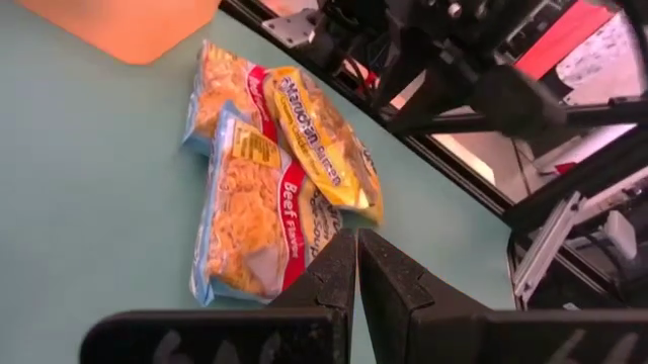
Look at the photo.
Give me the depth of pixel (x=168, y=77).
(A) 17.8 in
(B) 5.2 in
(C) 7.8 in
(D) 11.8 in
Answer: (D)
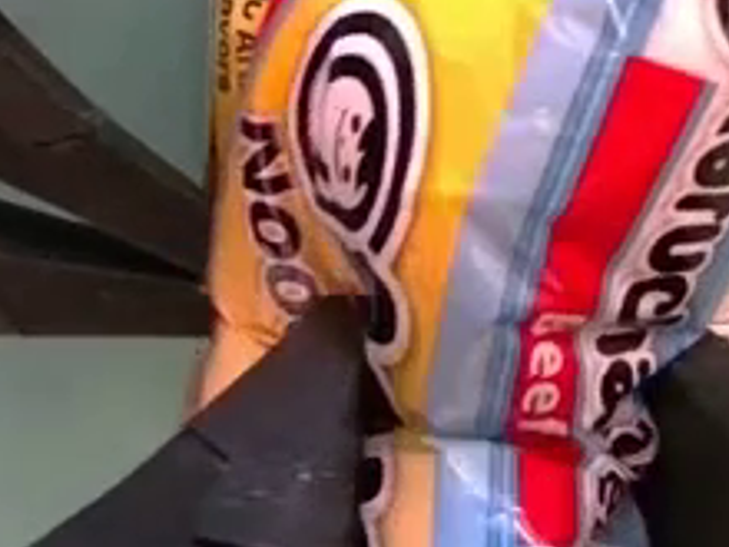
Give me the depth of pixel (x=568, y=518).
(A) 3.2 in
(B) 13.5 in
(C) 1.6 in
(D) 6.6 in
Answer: (A)
